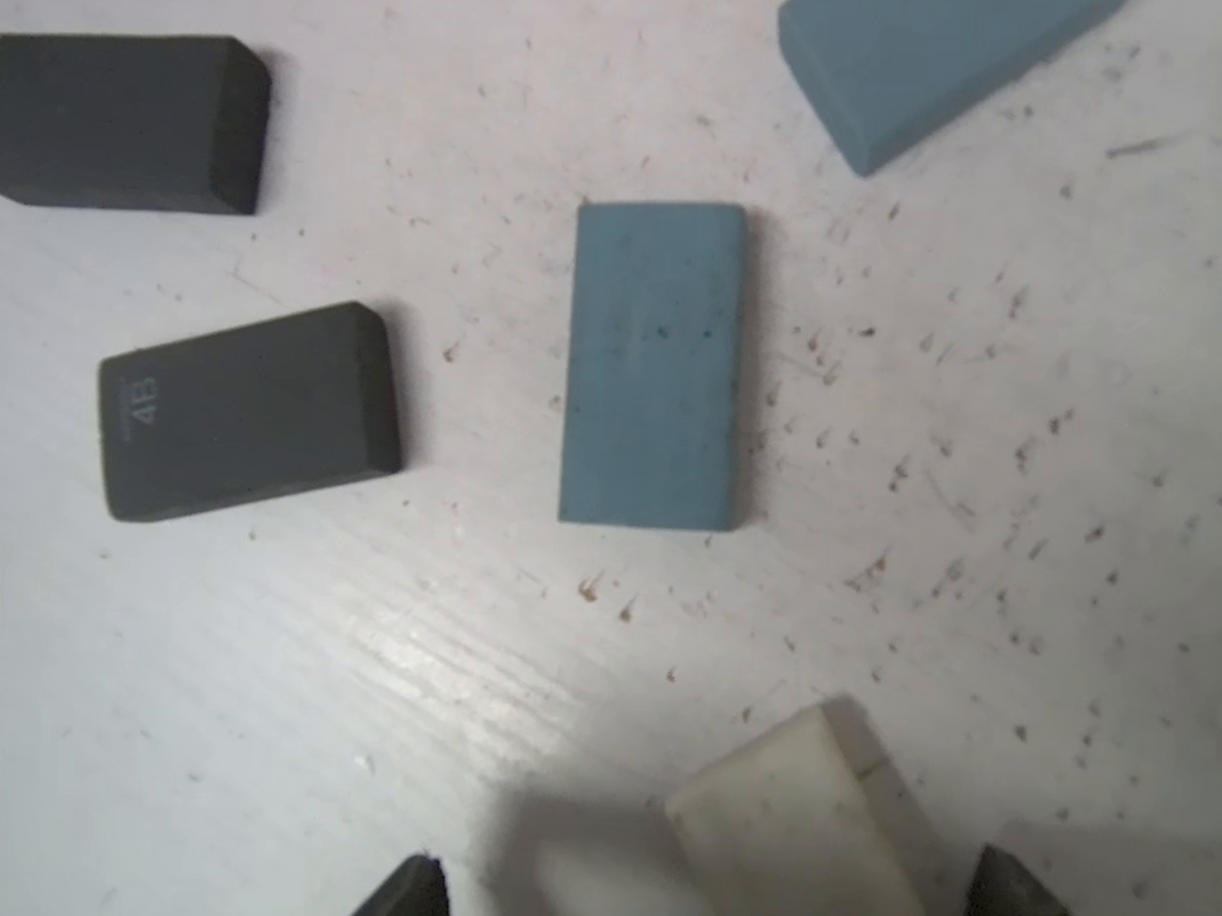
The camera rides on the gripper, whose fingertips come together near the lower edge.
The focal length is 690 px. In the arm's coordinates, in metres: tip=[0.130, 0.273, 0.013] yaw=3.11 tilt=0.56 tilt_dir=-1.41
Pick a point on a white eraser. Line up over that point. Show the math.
White eraser: pixel (821, 899)
Spot straight below the gripper: (708, 882)
Error right in the image ≈ 0.016 m
Error up in the image ≈ -0.001 m
Image right, in the arm's axes = (cos(yaw), sin(yaw)) = (cos(3.11), sin(3.11)) = (-1.000, 0.032)
Image up, in the arm's axes = (-sin(yaw), cos(yaw)) = (-0.032, -1.000)
Move = error right × image right + error up × image up = 0.016 × (-1.000, 0.032) + (-0.001) × (-0.032, -1.000) = (-0.016, 0.002) m
Target = tip + move = (0.130, 0.273) + (-0.016, 0.002) = (0.114, 0.275) m
Length of the move = √((-0.016)² + 0.002²) = 0.016 m
Already lined up (within 0.02 m)? 0.016 < 0.02, so yes
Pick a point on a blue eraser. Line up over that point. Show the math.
Blue eraser: pixel (655, 362)
Spot straight below the gripper: (708, 882)
Error right in the image ≈ -0.007 m
Error up in the image ≈ 0.068 m
Image right, in the arm's axes = (cos(yaw), sin(yaw)) = (cos(3.11), sin(3.11)) = (-1.000, 0.032)
Image up, in the arm's axes = (-sin(yaw), cos(yaw)) = (-0.032, -1.000)
Move = error right × image right + error up × image up = -0.007 × (-1.000, 0.032) + 0.068 × (-0.032, -1.000) = (0.005, -0.068) m
Target = tip + move = (0.130, 0.273) + (0.005, -0.068) = (0.135, 0.205) m
Length of the move = √(0.005² + (-0.068)²) = 0.068 m
Already lined up (within 0.02 m)? 0.068 ≥ 0.02, so no
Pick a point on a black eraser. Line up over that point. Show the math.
Black eraser: pixel (247, 410)
Spot straight below the gripper: (708, 882)
Error right in the image ≈ -0.070 m
Error up in the image ≈ 0.063 m
Image right, in the arm's axes = (cos(yaw), sin(yaw)) = (cos(3.11), sin(3.11)) = (-1.000, 0.032)
Image up, in the arm's axes = (-sin(yaw), cos(yaw)) = (-0.032, -1.000)
Move = error right × image right + error up × image up = -0.070 × (-1.000, 0.032) + 0.063 × (-0.032, -1.000) = (0.068, -0.065) m
Target = tip + move = (0.130, 0.273) + (0.068, -0.065) = (0.198, 0.208) m
Length of the move = √(0.068² + (-0.065)²) = 0.094 m
Already lined up (within 0.02 m)? 0.094 ≥ 0.02, so no
